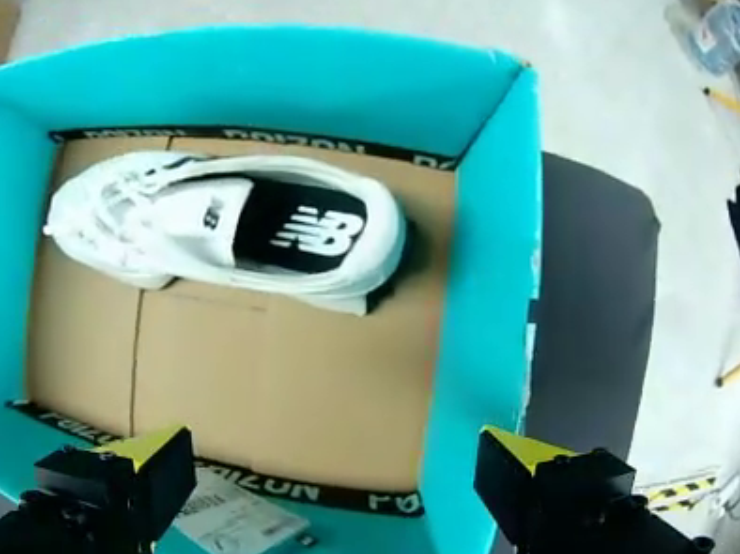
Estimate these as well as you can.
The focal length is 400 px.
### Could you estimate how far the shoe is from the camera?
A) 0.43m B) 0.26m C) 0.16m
B

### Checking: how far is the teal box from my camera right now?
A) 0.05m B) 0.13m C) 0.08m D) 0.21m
D

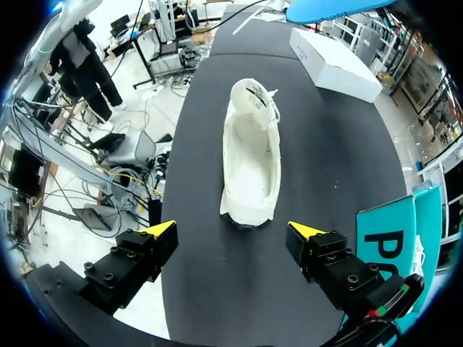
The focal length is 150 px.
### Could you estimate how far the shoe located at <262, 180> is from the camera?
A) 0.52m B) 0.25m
B

